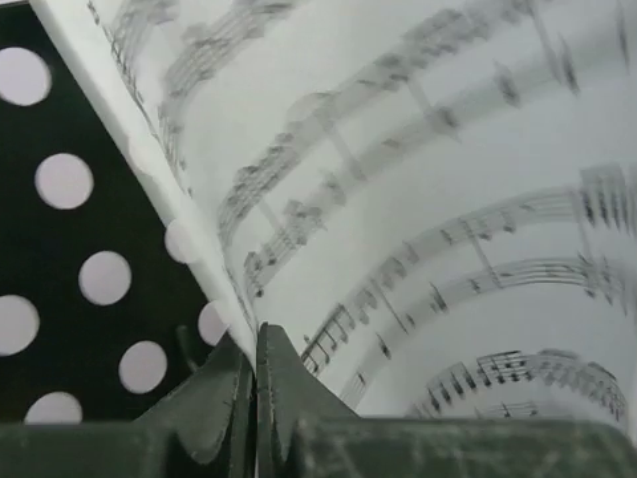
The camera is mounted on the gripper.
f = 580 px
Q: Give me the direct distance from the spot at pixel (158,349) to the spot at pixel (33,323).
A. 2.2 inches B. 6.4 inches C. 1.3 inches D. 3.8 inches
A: A.
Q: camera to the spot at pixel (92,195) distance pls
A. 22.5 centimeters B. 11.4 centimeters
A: A.
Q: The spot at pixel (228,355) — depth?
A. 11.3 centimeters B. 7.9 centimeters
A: A.
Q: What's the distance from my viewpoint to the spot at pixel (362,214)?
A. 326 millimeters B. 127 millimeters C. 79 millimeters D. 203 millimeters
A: D.
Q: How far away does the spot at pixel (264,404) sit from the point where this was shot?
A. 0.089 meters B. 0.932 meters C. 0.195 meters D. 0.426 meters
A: A.
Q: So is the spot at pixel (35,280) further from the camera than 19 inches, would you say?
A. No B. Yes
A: A.
